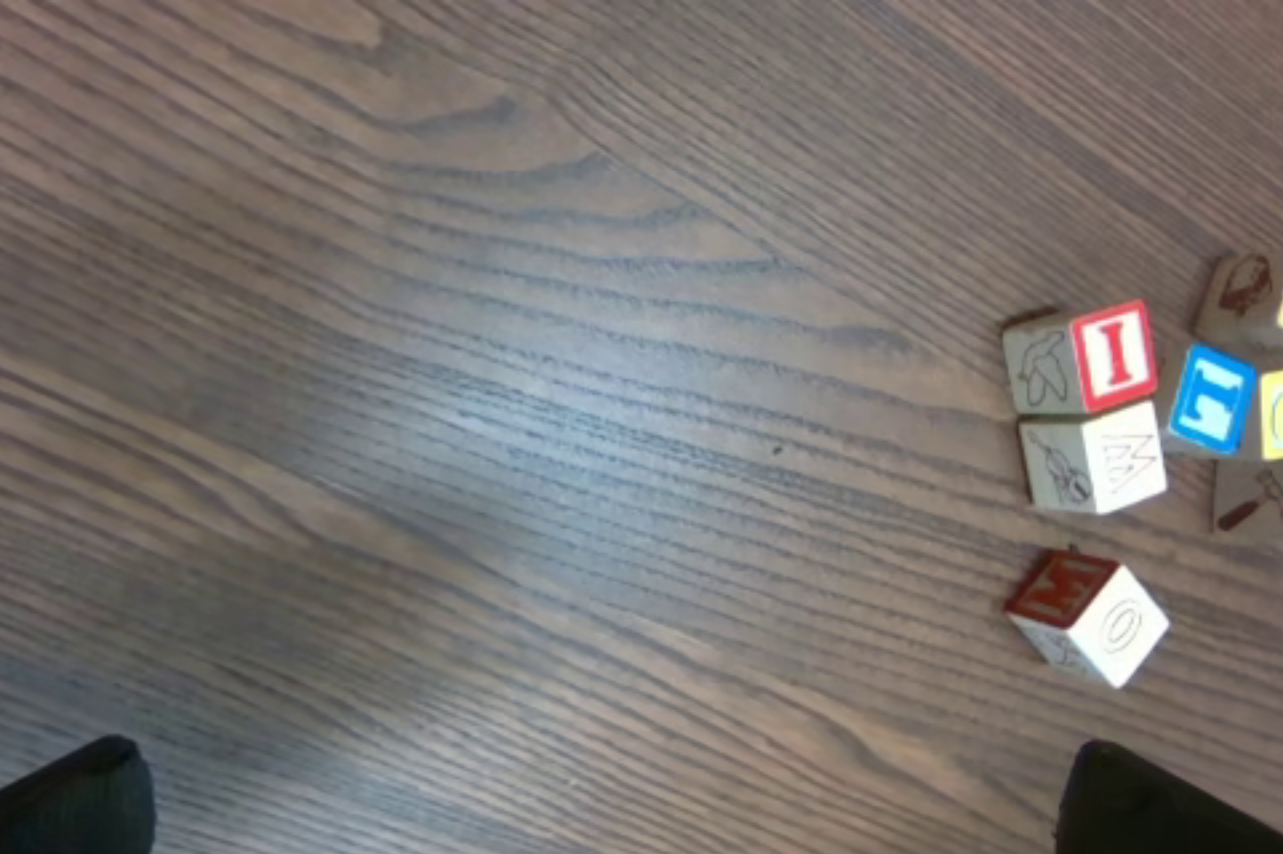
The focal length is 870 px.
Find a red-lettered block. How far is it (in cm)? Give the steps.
Pixel: (1084, 612)
Edges: (1051, 662), (1126, 569)
Apparent span = √((1126 - 1051)² + (662 - 569)²) = 119 px
Physical span ≈ 4.0 cm
Depth = focal length · physical span / apparent span = 870 · 4.0 / 119 = 29.2 cm
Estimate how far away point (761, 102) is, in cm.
26.6
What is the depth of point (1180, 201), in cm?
31.3
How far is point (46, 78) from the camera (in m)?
0.214
